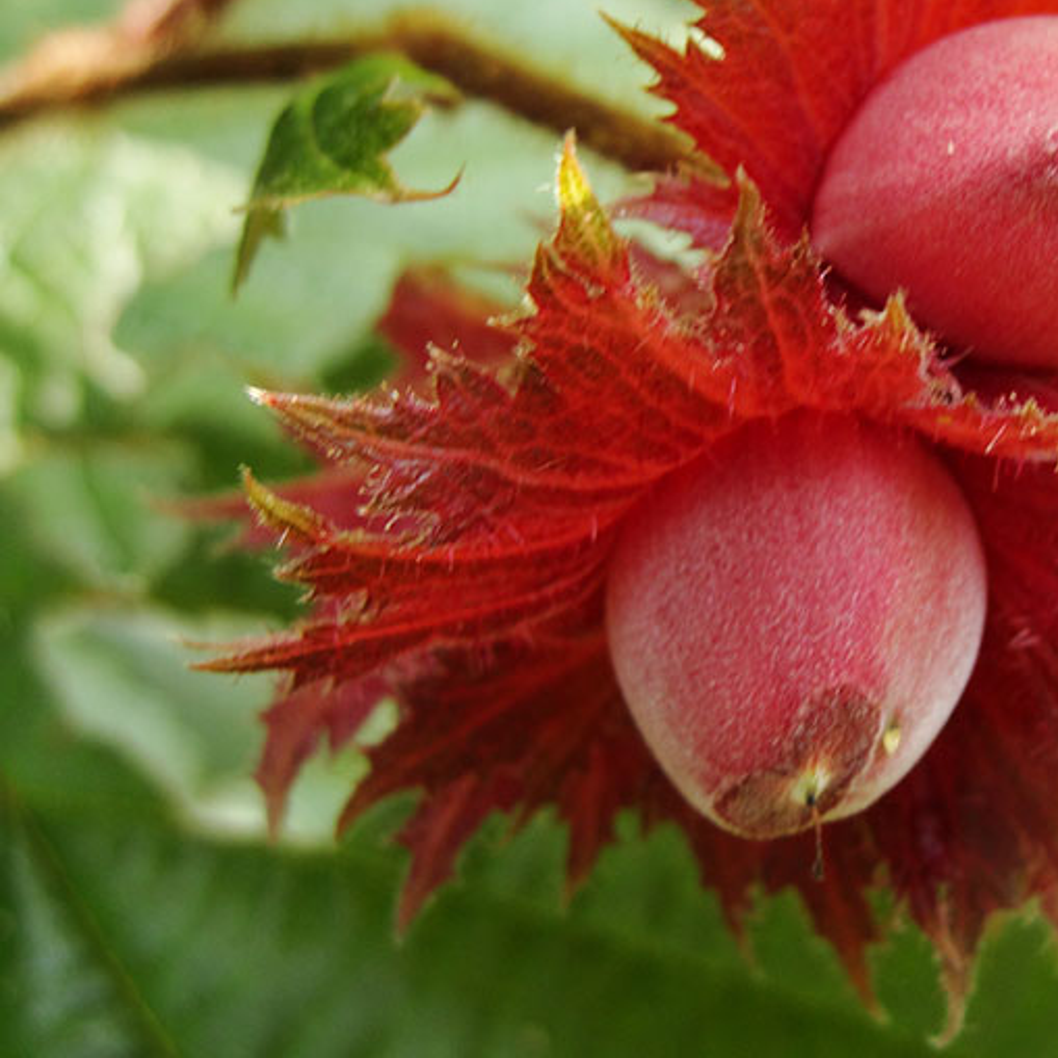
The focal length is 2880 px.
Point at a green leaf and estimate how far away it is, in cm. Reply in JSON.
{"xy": [339, 146], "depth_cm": 12.5}
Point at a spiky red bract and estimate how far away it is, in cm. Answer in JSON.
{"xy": [1046, 470], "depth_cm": 11.9}
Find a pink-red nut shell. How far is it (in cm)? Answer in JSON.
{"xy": [1040, 190], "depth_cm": 11.5}
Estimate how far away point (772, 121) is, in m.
0.121
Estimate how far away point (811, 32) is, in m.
0.120
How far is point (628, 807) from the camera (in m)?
0.131
